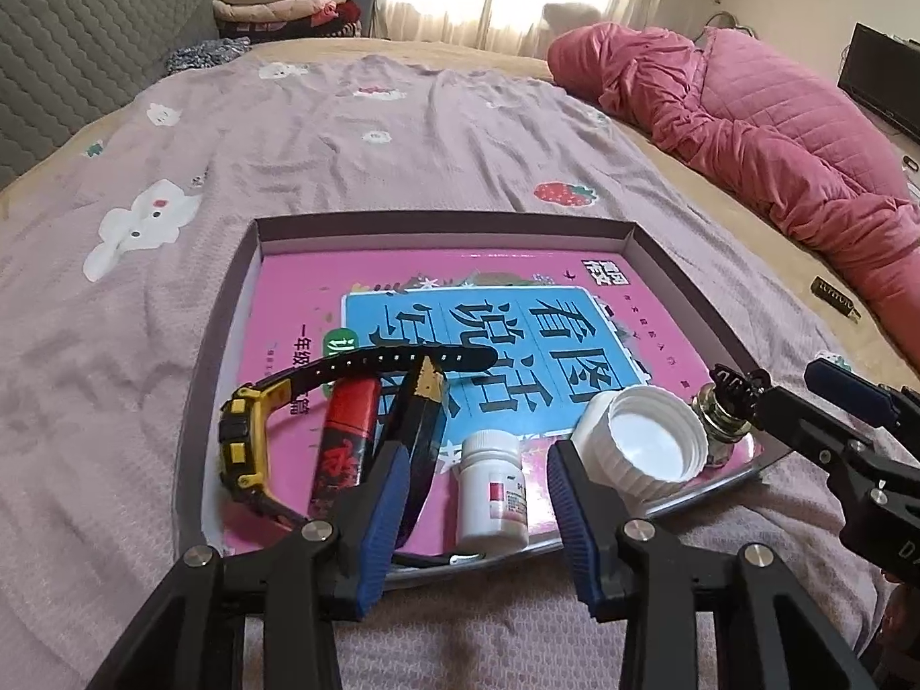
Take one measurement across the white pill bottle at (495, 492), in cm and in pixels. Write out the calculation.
True span ≈ 2.5 cm
Opposite edges: (459, 492), (525, 492)
Span in the image = 525 - 459 = 66 px
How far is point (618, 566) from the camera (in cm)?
7.0
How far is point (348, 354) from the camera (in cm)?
17.8
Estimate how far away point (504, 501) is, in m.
0.140
